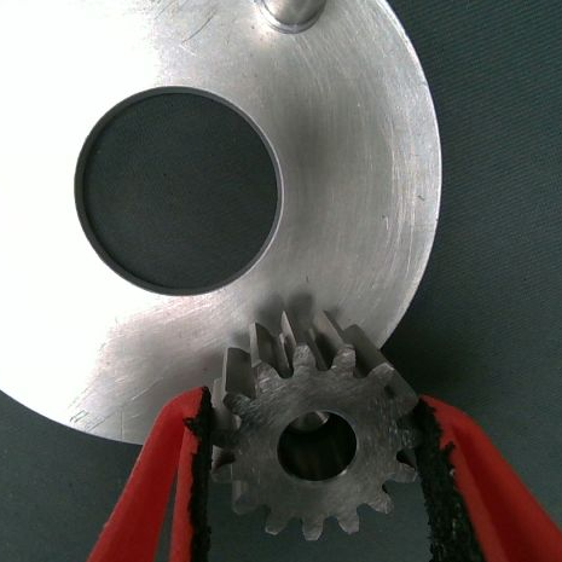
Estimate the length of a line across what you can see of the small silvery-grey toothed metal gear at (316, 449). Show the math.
Real span ≈ 4.6 cm
Edge pixels: (316, 317), (316, 538)
Apparent span = 538 - 317 = 221 px
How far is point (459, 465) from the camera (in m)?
0.076
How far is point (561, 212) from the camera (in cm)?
13.5
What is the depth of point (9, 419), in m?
0.127
